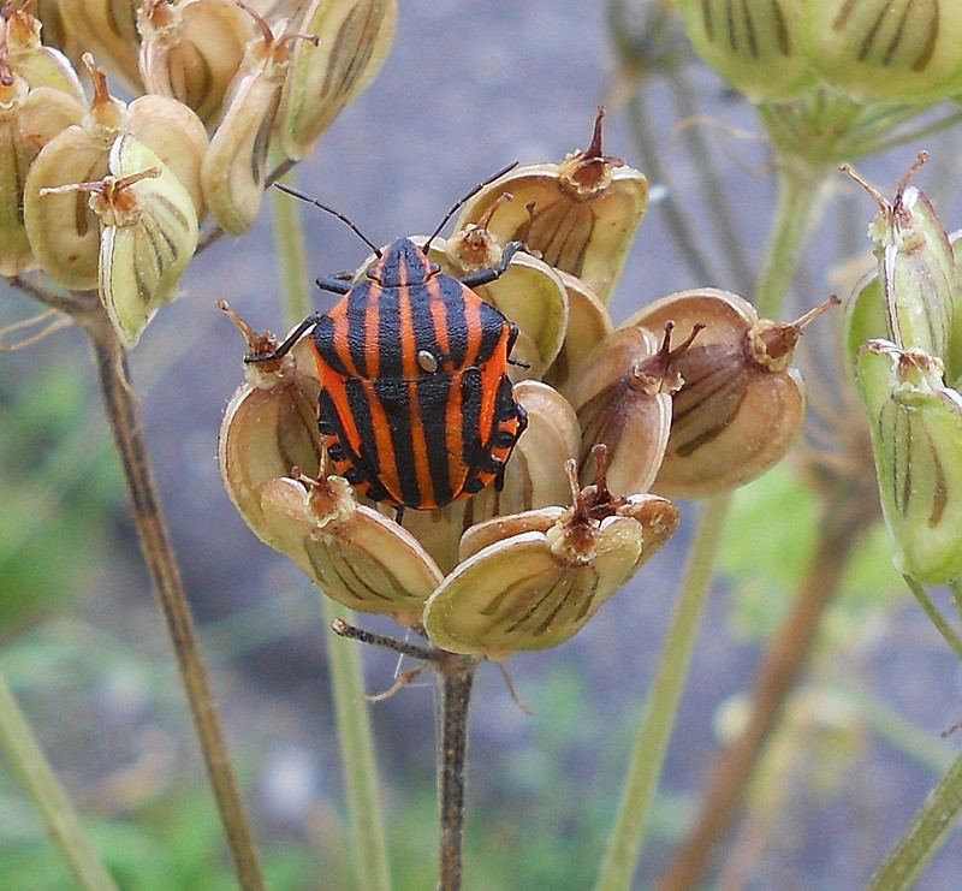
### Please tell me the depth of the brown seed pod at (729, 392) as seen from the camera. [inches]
roughly 3 in

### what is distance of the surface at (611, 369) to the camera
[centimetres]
roughly 8 cm

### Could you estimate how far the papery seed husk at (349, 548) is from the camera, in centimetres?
roughly 7 cm

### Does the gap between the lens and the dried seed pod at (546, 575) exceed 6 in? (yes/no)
no

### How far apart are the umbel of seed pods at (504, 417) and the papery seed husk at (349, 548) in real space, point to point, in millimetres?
roughly 8 mm

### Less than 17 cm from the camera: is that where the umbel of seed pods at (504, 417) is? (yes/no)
yes

